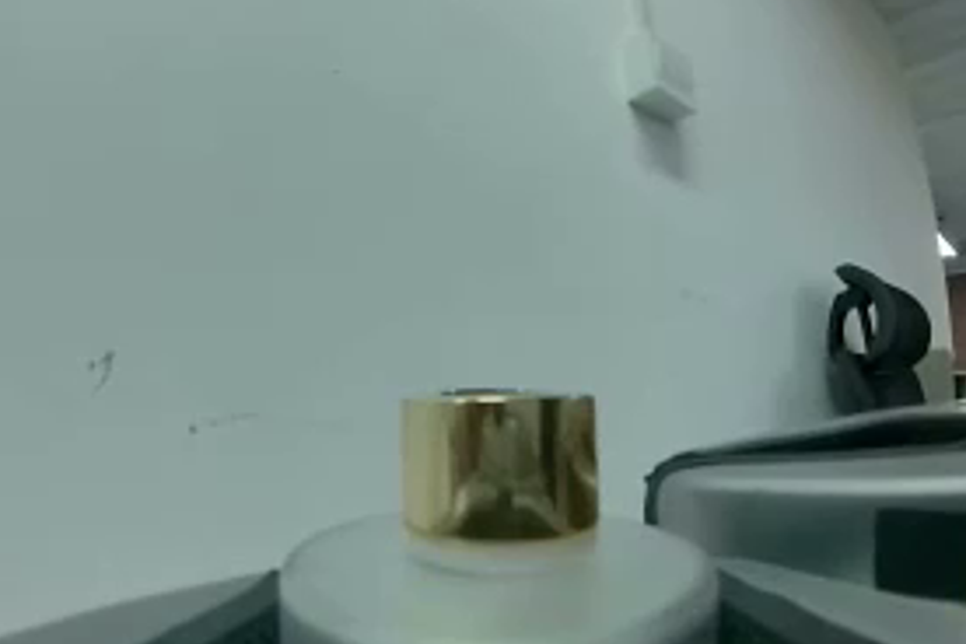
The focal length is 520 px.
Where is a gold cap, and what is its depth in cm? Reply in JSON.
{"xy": [491, 463], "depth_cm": 7.2}
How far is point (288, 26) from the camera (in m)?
0.346
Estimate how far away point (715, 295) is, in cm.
60.8
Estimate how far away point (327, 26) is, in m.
0.364
